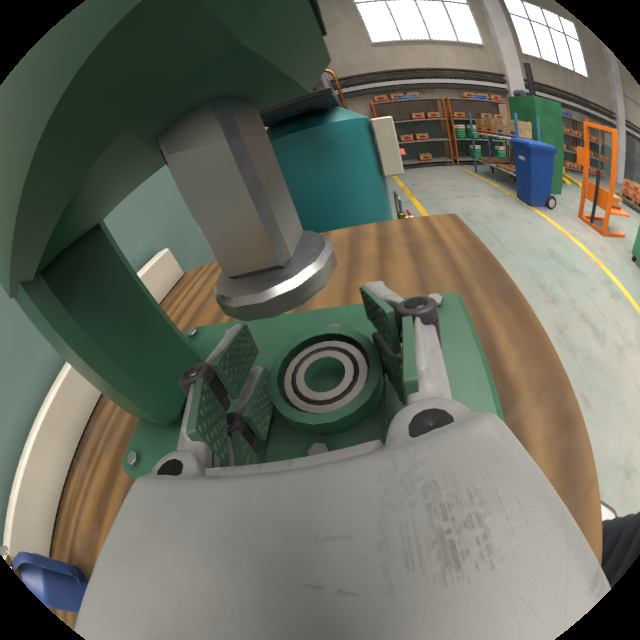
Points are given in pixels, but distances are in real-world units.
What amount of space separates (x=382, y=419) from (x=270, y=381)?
6.9 centimetres

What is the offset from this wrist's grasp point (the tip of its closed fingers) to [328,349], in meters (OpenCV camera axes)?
(0.008, 0.000, 0.020)

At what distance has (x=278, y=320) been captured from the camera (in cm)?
22.9

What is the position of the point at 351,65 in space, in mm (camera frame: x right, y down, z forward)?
(697, -5629, 3086)

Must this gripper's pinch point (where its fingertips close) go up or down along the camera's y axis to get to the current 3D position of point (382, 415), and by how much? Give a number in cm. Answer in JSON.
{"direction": "down", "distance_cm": 3.4}

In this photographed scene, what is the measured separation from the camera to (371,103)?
3.42 metres

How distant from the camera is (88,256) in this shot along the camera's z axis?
0.321ft

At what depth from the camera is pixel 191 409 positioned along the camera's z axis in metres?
0.06

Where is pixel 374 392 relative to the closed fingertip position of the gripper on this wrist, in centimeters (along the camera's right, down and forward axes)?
(3.1, 1.9, -1.0)

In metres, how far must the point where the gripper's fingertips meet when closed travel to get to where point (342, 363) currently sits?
0.02

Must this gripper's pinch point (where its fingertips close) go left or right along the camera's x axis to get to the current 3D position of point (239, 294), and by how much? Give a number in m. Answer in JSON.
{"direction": "left", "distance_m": 0.022}

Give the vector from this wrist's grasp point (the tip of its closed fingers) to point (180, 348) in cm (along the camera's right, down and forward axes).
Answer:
(-11.4, 0.5, 4.8)

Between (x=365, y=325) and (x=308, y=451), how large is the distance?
0.10 metres

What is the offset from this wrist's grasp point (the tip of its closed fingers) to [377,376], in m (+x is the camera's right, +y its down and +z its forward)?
(0.033, 0.011, -0.007)

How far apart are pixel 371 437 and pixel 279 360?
0.240 feet

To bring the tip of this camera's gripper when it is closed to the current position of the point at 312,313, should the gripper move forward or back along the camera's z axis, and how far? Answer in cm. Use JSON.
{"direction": "forward", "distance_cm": 9.4}

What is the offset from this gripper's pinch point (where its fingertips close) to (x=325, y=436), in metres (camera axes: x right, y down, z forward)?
(0.006, 0.046, -0.006)

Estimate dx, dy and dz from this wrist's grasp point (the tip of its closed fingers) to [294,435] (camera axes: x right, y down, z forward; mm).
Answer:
(-12, 48, 0)

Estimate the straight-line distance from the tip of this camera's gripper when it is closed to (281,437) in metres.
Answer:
0.05

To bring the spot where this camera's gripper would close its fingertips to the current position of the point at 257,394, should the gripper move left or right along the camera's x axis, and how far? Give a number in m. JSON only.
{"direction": "left", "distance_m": 0.031}
